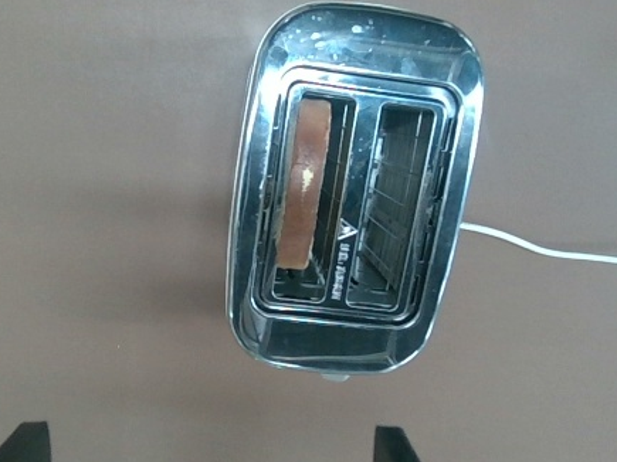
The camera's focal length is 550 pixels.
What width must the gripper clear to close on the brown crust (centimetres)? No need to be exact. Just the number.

2

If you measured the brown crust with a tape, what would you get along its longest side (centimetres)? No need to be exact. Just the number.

10

